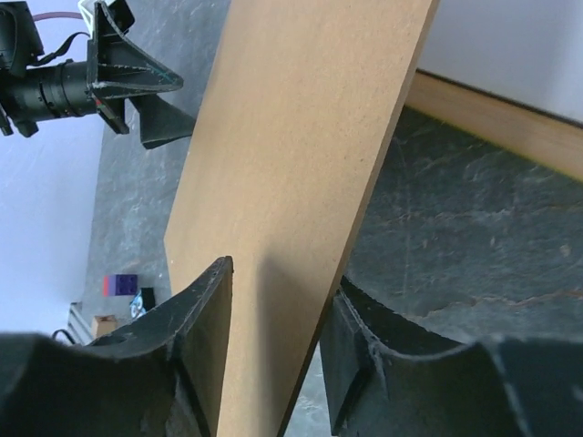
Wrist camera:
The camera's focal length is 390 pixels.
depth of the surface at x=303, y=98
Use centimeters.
15.6 centimeters
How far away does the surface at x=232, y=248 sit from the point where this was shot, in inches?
7.8 inches
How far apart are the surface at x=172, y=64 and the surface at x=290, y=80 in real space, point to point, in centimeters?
45.3 centimeters
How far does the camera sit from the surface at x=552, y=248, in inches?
7.6 inches
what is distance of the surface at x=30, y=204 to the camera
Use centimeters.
79.8 centimeters
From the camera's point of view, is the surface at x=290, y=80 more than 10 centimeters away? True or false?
true
